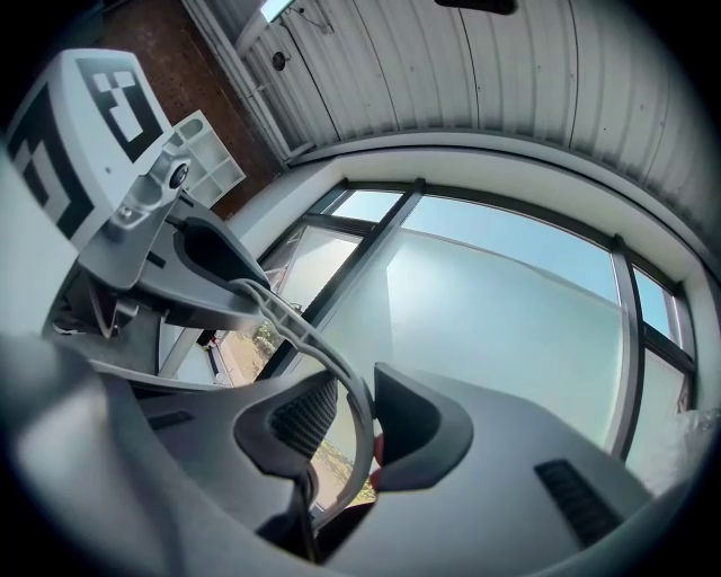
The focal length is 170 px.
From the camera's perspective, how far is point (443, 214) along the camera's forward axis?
1152 millimetres

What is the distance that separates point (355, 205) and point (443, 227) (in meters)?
0.945

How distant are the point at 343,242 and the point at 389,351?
94.2cm

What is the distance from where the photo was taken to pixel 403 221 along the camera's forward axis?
4.055ft

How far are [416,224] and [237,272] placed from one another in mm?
1244

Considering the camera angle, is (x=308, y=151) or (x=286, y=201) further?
(x=308, y=151)

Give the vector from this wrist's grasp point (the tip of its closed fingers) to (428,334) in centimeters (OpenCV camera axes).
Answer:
(32.4, 18.1, 63.0)

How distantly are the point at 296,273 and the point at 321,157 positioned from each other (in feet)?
5.313

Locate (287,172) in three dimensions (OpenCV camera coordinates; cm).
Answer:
(-111.2, -170.9, 224.0)

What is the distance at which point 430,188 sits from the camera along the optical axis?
1.319 metres

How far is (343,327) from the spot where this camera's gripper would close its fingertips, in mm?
814

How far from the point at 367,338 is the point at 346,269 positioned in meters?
0.400

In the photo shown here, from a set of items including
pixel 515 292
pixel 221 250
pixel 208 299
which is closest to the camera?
pixel 208 299

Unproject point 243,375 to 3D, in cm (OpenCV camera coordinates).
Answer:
(-80.7, 64.2, 96.3)

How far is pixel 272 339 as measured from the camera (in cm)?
104.6

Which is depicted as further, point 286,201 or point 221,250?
point 286,201

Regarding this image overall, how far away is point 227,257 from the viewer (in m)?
0.123

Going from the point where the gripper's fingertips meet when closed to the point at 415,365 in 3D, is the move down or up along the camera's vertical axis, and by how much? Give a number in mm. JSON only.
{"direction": "down", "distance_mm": 305}

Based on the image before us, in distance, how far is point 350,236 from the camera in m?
1.315

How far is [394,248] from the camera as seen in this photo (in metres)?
1.098

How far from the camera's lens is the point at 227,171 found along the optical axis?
154.9 centimetres

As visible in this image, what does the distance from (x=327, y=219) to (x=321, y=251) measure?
0.299m

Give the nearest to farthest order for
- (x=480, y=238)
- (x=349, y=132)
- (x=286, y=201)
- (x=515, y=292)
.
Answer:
(x=515, y=292), (x=480, y=238), (x=286, y=201), (x=349, y=132)

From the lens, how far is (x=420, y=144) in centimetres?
115.7

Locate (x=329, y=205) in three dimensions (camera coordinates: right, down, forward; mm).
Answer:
(-340, -874, 1791)

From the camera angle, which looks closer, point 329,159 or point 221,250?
point 221,250

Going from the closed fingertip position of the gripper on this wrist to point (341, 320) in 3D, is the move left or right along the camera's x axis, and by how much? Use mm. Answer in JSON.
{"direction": "left", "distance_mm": 92}
